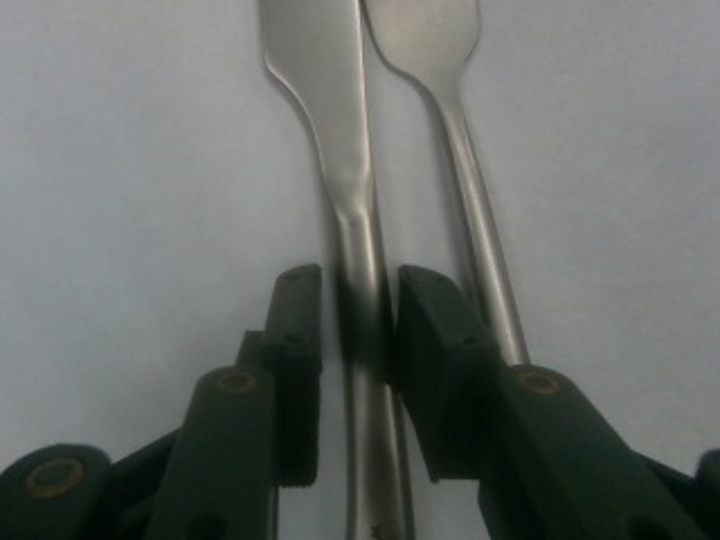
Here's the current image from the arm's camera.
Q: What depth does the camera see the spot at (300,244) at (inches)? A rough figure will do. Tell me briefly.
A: Its depth is about 4in.
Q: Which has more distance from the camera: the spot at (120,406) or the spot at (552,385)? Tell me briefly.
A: That's the spot at (120,406).
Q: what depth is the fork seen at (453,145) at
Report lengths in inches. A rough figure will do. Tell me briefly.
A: I'd estimate 4in.
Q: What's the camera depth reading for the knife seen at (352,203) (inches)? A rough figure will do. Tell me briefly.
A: About 4in.
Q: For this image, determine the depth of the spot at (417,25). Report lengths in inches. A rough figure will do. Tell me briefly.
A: Roughly 4in.
